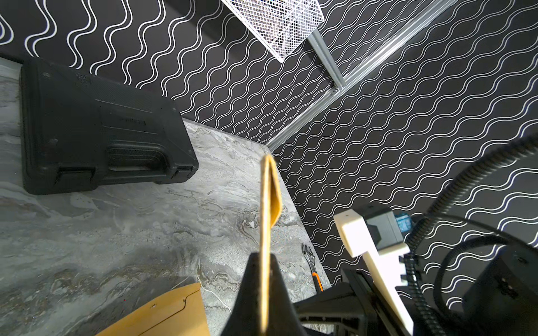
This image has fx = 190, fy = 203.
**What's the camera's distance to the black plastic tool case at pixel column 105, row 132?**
27.7 centimetres

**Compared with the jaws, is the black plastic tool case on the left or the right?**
left

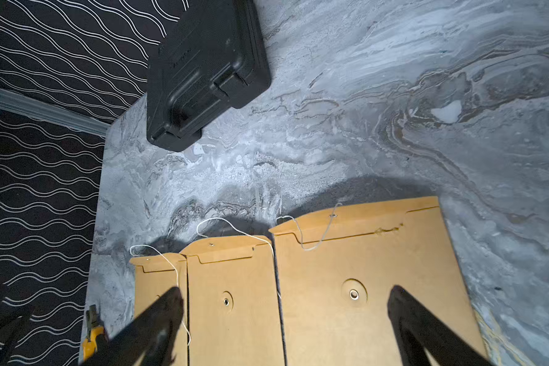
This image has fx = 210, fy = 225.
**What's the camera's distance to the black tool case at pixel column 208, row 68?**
28.3 centimetres

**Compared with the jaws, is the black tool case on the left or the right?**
left

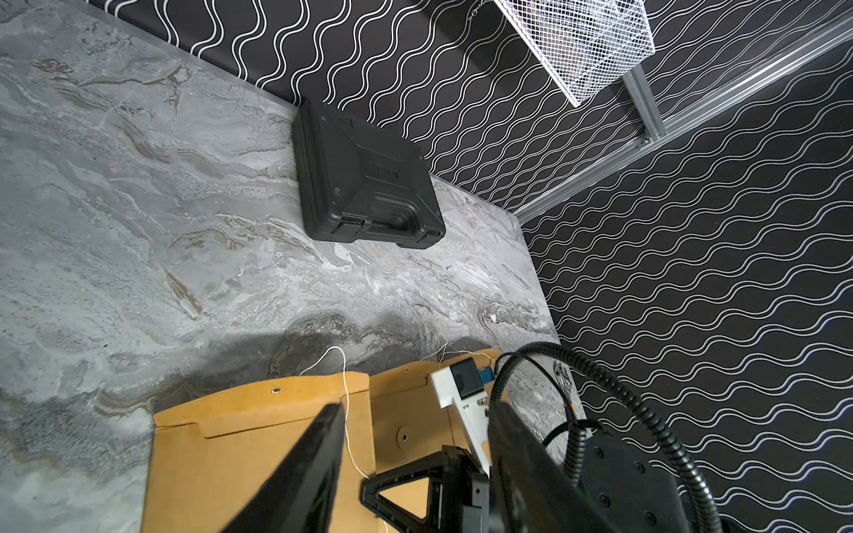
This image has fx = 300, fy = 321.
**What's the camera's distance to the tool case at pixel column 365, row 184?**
41.7 centimetres

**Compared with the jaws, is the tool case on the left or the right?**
left

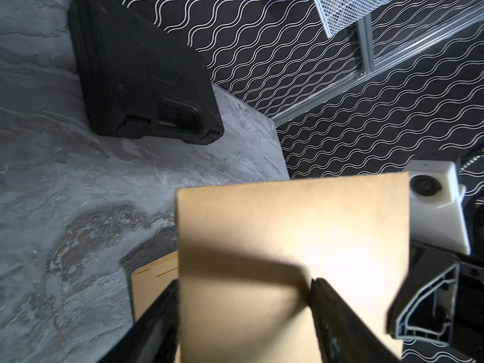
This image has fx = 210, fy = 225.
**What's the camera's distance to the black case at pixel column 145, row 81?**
29.9 centimetres

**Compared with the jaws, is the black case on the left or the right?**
left

